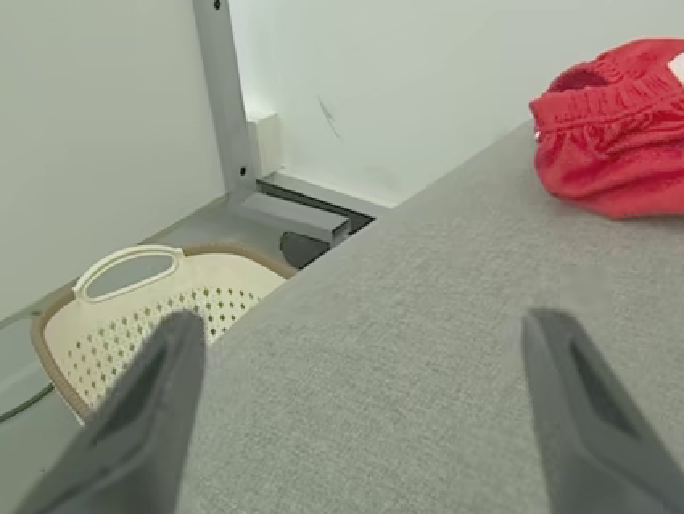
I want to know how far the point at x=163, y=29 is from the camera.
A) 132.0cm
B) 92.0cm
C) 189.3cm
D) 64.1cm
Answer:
B)
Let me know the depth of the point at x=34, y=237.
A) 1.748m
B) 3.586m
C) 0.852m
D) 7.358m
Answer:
C)
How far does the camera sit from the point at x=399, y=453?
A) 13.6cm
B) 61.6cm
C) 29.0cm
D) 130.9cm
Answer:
C)
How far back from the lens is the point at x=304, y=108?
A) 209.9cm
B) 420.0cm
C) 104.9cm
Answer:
C)
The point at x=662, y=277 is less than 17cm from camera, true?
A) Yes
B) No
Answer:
B)
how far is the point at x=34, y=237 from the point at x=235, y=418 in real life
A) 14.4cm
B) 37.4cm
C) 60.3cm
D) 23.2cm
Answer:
C)
